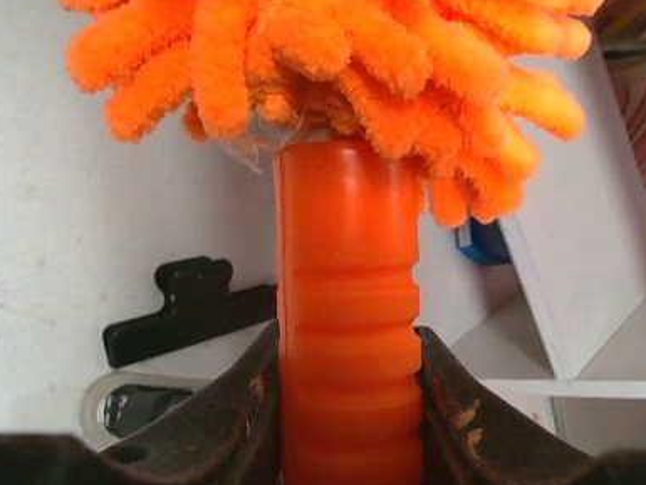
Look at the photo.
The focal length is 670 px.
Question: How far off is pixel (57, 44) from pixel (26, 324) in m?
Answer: 0.137 m

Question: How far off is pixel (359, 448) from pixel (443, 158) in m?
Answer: 0.046 m

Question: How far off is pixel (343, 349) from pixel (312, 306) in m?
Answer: 0.008 m

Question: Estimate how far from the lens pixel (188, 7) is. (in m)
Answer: 0.091 m

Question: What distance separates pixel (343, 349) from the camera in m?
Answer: 0.103 m

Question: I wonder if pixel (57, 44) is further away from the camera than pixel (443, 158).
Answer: yes

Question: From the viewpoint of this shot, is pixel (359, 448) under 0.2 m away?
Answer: yes

